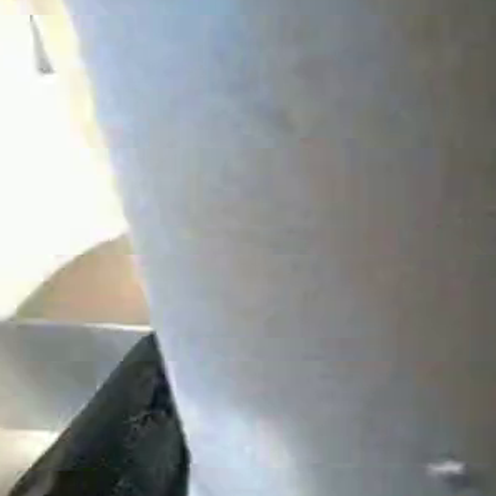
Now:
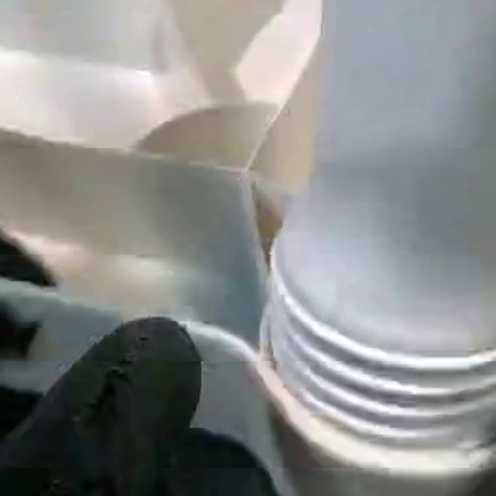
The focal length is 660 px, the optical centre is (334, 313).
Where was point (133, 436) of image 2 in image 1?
on the gripper
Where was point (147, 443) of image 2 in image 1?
on the gripper
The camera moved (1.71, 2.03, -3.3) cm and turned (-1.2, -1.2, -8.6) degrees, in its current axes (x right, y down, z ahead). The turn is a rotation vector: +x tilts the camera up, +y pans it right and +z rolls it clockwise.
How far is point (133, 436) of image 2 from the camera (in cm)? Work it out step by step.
In image 1: it moves with the camera, so can't triangulate
Depth ≈ 7.3 cm
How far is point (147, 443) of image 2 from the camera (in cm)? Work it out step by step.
In image 1: it moves with the camera, so can't triangulate
Depth ≈ 7.5 cm
